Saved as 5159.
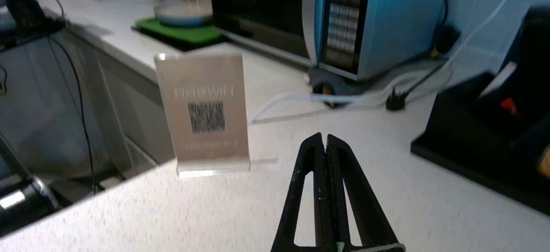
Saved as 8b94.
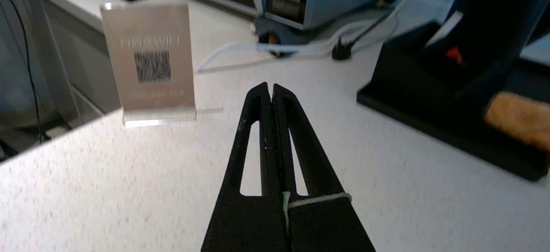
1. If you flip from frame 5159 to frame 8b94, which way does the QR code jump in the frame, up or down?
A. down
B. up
B
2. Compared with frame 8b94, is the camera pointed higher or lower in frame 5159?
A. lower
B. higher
B
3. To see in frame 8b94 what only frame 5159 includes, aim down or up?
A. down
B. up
B
